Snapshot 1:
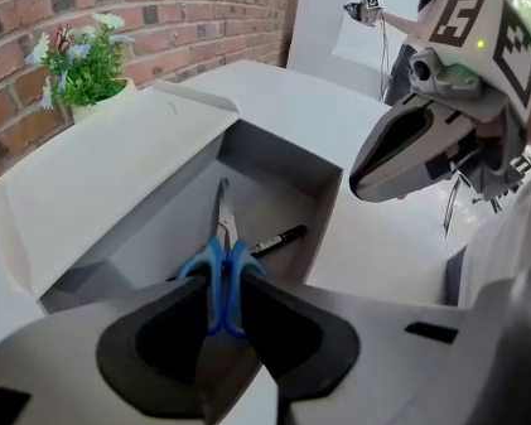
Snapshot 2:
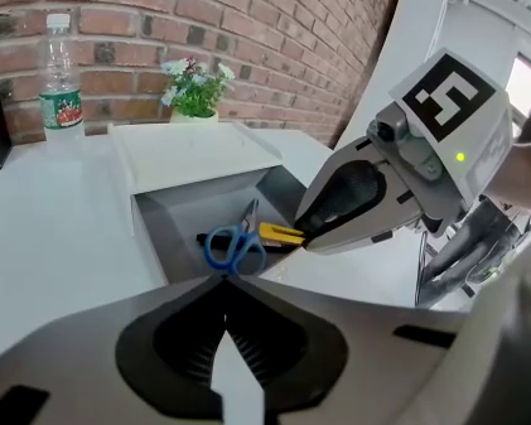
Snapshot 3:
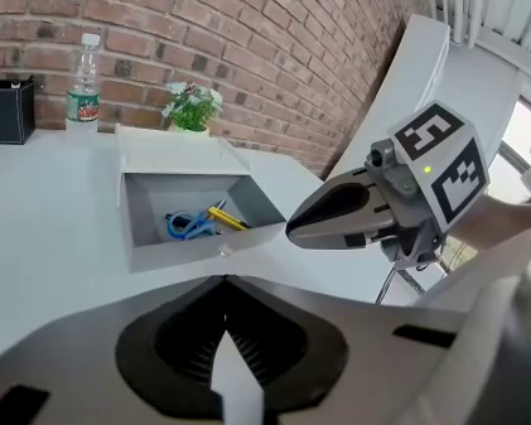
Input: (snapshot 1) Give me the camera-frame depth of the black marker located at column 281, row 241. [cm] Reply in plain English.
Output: The picture puts the black marker located at column 281, row 241 at a depth of 18.2 centimetres.
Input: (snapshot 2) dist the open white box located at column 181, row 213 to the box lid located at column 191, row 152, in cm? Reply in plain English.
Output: Taking depth into account, the open white box located at column 181, row 213 and the box lid located at column 191, row 152 are 7.7 centimetres apart.
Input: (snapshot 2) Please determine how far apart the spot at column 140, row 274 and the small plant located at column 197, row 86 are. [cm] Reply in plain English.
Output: The small plant located at column 197, row 86 lies at a distance from the spot at column 140, row 274 of about 29.2 centimetres.
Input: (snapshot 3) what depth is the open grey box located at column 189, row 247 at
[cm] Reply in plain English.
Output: The open grey box located at column 189, row 247 is at a depth of 20.5 centimetres.
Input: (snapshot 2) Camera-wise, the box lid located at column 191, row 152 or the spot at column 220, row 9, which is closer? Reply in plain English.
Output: Between the box lid located at column 191, row 152 and the spot at column 220, row 9, the one closer to the camera is the box lid located at column 191, row 152.
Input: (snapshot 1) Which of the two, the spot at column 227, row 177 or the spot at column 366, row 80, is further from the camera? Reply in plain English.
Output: As for the spot at column 227, row 177 and the spot at column 366, row 80, the farther away is the spot at column 366, row 80.
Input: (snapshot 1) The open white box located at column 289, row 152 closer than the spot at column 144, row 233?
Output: nope
